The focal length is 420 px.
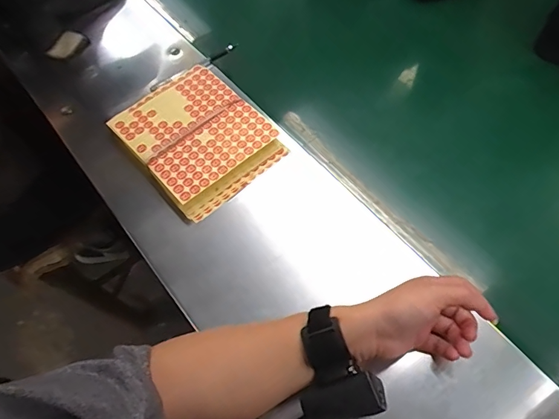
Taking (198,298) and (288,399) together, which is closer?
(288,399)

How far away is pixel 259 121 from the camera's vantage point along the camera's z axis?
0.56 m

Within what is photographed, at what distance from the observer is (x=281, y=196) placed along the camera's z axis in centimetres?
54.0

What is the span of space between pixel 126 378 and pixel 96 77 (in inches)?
24.71

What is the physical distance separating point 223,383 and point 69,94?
643mm

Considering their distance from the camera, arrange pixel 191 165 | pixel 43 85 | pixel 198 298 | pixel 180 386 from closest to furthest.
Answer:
1. pixel 180 386
2. pixel 198 298
3. pixel 191 165
4. pixel 43 85

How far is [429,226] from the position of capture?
881 millimetres

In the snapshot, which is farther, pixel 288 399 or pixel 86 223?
pixel 86 223

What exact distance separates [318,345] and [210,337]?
10.4 cm

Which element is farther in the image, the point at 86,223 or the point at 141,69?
the point at 141,69

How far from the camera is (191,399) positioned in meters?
0.38

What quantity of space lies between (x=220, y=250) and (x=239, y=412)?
182 mm

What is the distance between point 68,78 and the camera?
74.6 centimetres

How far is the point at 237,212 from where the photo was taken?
520 millimetres

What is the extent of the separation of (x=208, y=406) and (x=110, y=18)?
0.71 metres

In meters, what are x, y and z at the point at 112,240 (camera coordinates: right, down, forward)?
(-0.435, 0.081, 1.107)

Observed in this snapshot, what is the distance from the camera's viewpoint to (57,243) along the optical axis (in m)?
0.77

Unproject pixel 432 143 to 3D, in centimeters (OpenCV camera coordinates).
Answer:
(30.7, -13.2, 83.0)

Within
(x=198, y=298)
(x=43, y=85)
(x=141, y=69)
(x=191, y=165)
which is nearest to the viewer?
(x=198, y=298)

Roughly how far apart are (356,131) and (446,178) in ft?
0.68

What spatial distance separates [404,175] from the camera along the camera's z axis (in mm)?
861

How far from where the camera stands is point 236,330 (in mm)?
399

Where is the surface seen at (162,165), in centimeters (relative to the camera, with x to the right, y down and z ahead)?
(-14.5, -5.5, 52.9)
